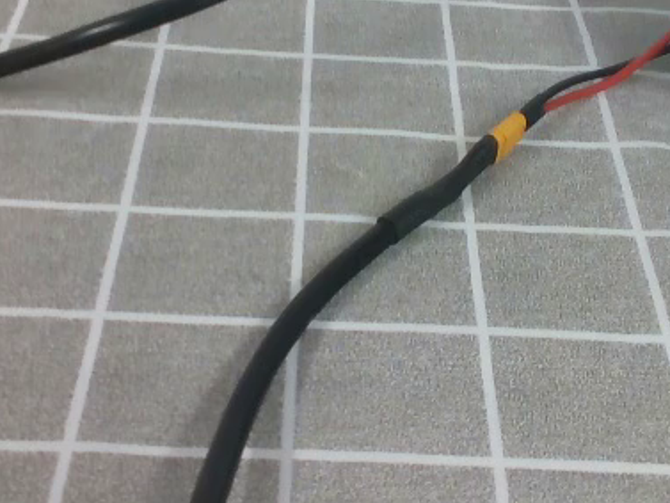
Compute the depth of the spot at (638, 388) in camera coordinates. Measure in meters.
Roughly 0.267 m.

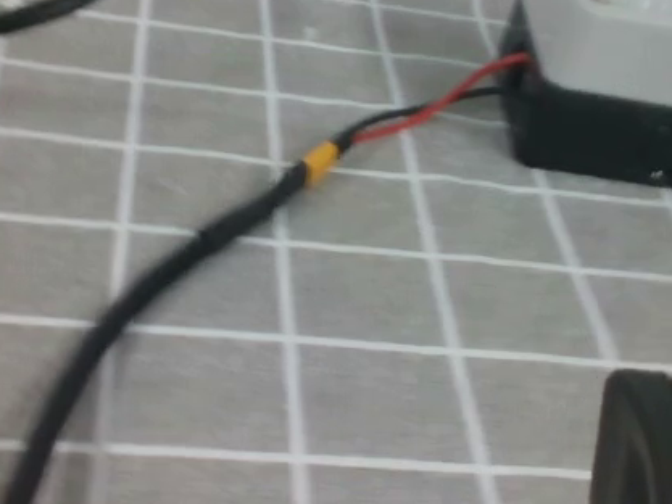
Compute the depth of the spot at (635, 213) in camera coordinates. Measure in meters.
Roughly 0.348 m.

